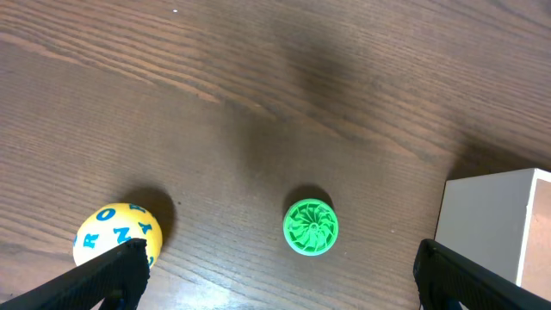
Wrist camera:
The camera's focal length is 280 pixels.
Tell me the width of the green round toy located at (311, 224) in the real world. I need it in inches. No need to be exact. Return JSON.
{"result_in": 2}
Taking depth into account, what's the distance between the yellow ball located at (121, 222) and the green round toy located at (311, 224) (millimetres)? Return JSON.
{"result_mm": 159}
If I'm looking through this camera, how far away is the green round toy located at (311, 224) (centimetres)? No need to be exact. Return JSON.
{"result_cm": 26}
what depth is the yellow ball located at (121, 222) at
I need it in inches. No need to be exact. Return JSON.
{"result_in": 9}
